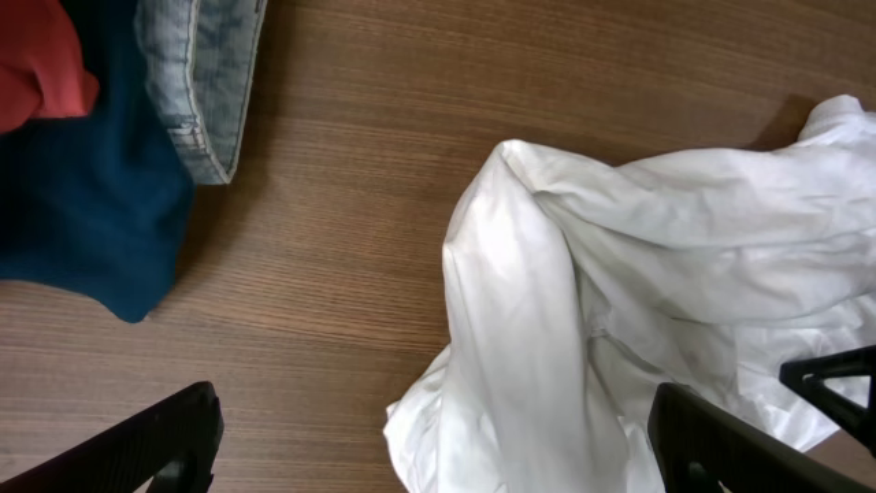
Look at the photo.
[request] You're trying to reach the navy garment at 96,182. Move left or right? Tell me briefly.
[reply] Left, as far as I can tell.
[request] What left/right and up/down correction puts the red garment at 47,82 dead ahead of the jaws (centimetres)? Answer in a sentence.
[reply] Move 15 cm to the left and 5 cm up to align with the red garment at 47,82.
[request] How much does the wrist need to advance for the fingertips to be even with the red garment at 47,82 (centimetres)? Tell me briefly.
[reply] The red garment at 47,82 is 11 cm ahead.
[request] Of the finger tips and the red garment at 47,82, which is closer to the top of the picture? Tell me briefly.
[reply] The red garment at 47,82 is closer to the top edge than the finger tips.
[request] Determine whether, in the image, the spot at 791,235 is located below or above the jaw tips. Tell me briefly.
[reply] In the image, the spot at 791,235 is above the jaw tips.
